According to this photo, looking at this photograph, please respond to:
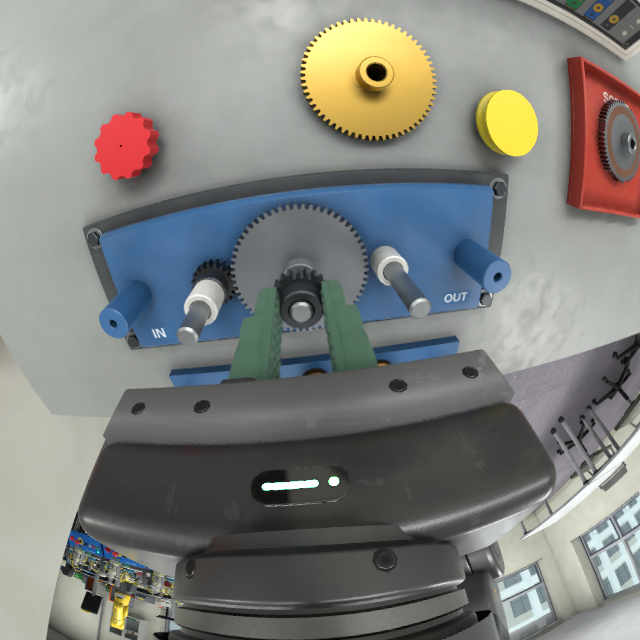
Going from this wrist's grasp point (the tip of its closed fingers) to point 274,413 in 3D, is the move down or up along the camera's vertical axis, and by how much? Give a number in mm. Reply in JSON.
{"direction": "down", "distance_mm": 33}

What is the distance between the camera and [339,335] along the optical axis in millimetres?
114

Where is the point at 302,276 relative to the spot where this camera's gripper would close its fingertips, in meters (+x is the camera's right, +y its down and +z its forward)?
(0.001, -0.012, -0.004)

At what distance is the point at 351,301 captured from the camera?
209mm

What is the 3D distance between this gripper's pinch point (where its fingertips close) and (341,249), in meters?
0.049

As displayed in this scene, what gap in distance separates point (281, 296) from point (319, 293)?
0.067 ft

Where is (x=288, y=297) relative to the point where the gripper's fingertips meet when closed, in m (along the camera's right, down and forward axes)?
(-0.005, 0.000, -0.014)

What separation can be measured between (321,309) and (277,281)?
0.102ft

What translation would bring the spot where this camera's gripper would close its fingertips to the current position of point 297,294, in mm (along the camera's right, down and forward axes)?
(-1, -2, -15)

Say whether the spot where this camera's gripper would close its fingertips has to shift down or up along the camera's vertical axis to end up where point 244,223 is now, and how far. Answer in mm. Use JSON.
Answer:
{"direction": "up", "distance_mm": 52}

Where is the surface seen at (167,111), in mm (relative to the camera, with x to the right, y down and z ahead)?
(-106, -145, 152)

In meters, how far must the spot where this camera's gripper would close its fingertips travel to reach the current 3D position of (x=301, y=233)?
0.046

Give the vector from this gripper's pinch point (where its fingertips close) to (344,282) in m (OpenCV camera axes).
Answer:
(0.027, -0.014, 0.037)

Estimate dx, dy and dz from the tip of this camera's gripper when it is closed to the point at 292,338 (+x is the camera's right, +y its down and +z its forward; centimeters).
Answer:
(-1.4, 2.7, 9.8)

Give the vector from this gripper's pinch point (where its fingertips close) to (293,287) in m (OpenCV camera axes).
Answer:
(-0.003, -0.006, -0.010)

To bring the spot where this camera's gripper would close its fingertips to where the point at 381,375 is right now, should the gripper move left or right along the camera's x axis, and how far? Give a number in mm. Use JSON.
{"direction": "right", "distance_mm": 26}

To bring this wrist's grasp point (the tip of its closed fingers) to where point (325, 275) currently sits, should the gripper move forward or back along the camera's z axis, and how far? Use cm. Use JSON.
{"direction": "forward", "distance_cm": 3.4}

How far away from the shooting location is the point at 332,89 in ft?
0.492

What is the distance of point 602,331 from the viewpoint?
0.302 m

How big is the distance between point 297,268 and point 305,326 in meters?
0.032
